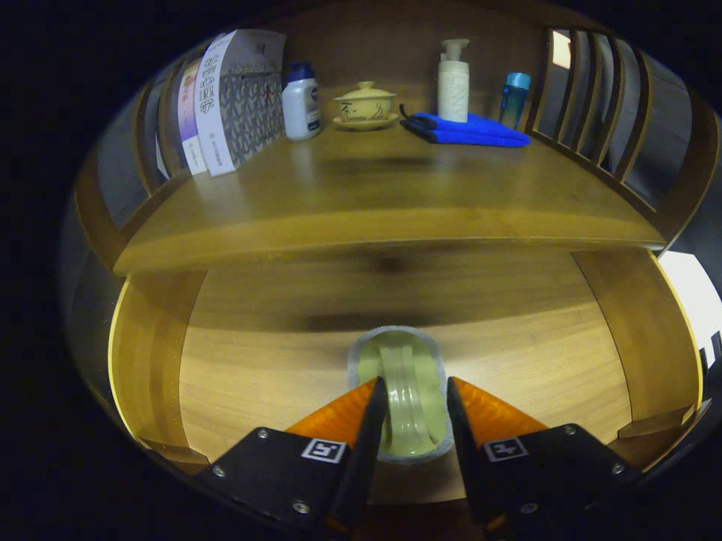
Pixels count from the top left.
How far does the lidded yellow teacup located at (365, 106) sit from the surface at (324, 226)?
They're about 0.216 m apart.
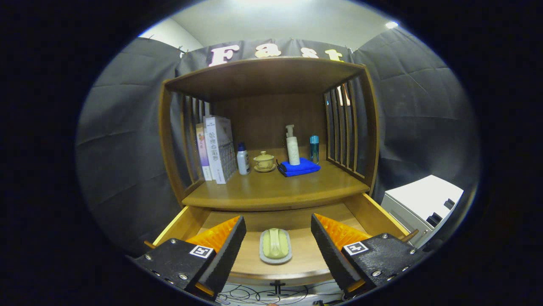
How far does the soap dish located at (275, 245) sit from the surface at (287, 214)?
They're about 0.174 m apart.
